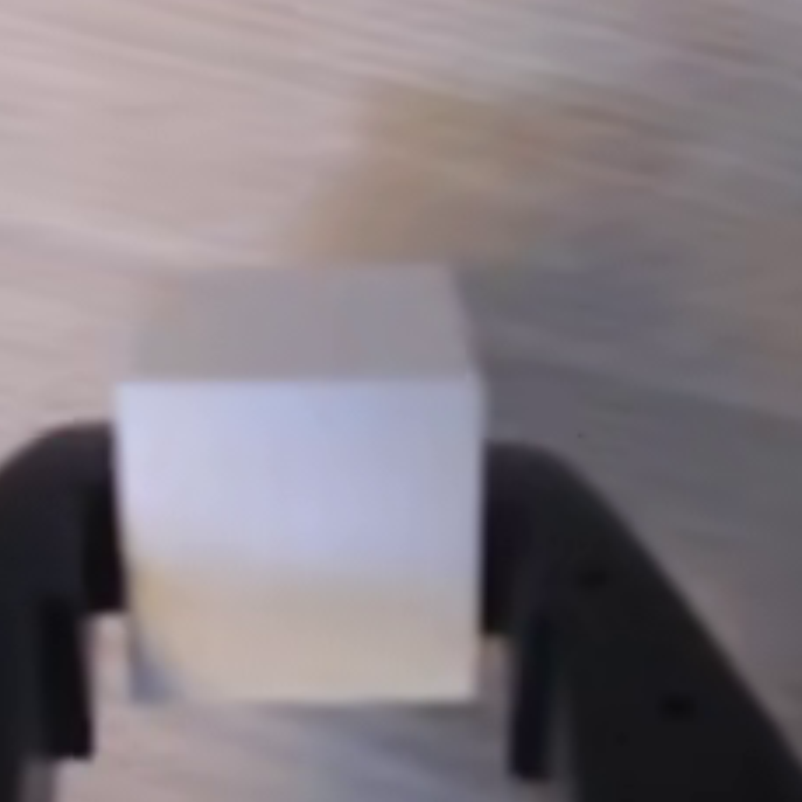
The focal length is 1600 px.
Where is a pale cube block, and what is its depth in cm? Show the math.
Location: (299, 478)
Endpoints: (117, 485), (481, 485)
Size in the image = 481 - 117 = 364 px
Real size ≈ 2.7 cm
Distance = focal length * real size / size in the image = 1600 * 2.7 / 364 = 11.9 cm
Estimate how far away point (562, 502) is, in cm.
12.0
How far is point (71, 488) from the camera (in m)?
0.122
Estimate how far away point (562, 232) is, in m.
0.187
